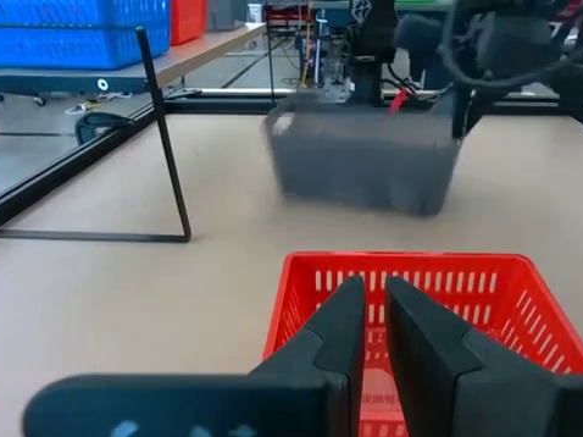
Q: Report the depth value at the grey basket at (361, 156).
A: 405 mm
Q: is the red basket at (490, 288) on the gripper's right side
Yes or no?
A: Yes
Q: Determine the left-right offset of the blue basket at (3, 46) from the fingertips.
A: 307 mm left
Q: If the hand keeps moving straight where it points, how far until the fingertips are level with the red basket at (490, 288)?
A: 131 mm
Q: Is the blue basket at (3, 46) still farther away than 660 mm along the line the tool tip is pointing? Yes or no?
A: No
